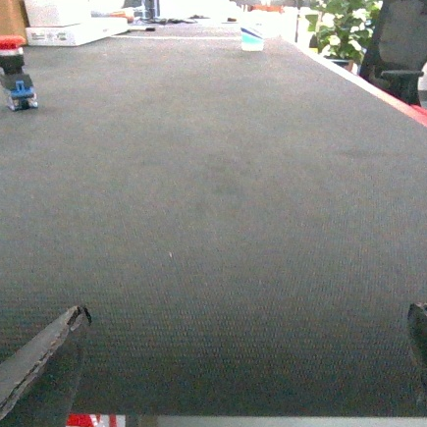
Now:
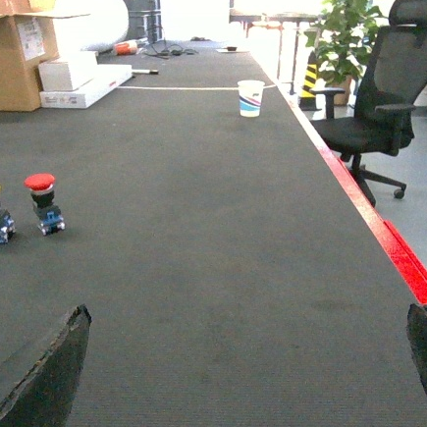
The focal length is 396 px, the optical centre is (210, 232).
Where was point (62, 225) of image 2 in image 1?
[35, 103]
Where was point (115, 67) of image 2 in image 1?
[109, 19]
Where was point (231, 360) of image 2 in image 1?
[236, 191]
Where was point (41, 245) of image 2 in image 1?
[7, 117]
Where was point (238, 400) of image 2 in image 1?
[246, 221]
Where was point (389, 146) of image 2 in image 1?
hidden
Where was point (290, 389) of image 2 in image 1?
[316, 212]
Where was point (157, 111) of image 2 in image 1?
[152, 48]
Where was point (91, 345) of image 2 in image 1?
[55, 179]
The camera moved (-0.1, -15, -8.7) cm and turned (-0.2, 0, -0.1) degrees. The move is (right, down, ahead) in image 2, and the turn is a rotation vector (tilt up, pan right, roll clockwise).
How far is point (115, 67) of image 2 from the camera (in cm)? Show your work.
Match in image 1: (109, 19)
Lens distortion: small
Corrected for the turn = (109, 19) rotated by (0.2, 0, 0.1) degrees = (109, 17)
Disparity in y = 17 - 67 = -50 px
Pixels from centre = 17 - 232 = -215 px
Depth = (focal length * move down - pixels from centre * move ahead) / disparity = (396 * (-15) - (-215) * (-8.7)) / (-50) = (-5940 - 1870.5) / (-50) = -7810.5 / (-50) = 156.2 cm
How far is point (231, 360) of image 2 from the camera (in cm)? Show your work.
Match in image 1: (236, 191)
Lens distortion: small
Corrected for the turn = (236, 191) rotated by (0.2, 0, 0.1) degrees = (236, 190)
Disparity in y = 190 - 360 = -170 px
Pixels from centre = 190 - 232 = -42 px
Depth = (focal length * move down - pixels from centre * move ahead) / disparity = (396 * (-15) - (-42) * (-8.7)) / (-170) = (-5940 - 365.4) / (-170) = -6305.4 / (-170) = 37.1 cm
